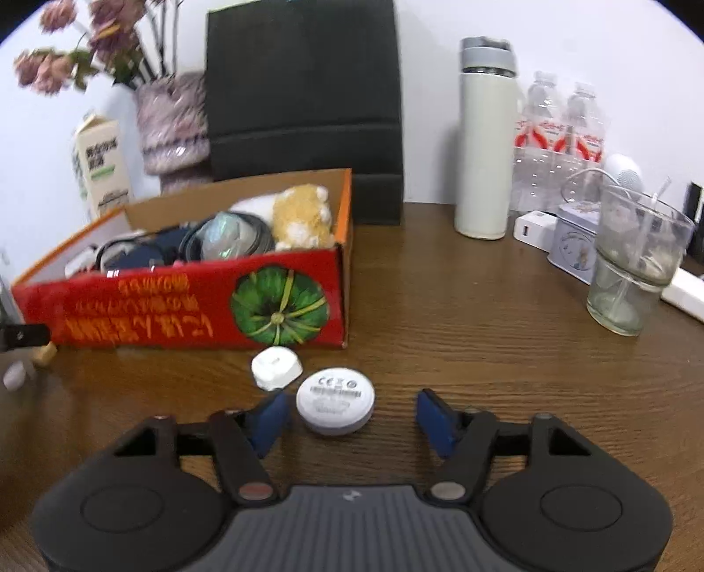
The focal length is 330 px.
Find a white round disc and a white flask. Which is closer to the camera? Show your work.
White round disc: pixel (335, 406), depth ≈ 16.3 cm
White flask: pixel (484, 145), depth ≈ 29.2 cm
Depths: 16.3 < 29.2
Closer: white round disc
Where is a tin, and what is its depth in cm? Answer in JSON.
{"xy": [572, 251], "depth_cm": 27.4}
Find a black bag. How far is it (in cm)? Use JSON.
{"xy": [303, 88], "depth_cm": 32.0}
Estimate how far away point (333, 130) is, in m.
0.345
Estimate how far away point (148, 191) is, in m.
0.544
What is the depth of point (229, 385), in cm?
18.8
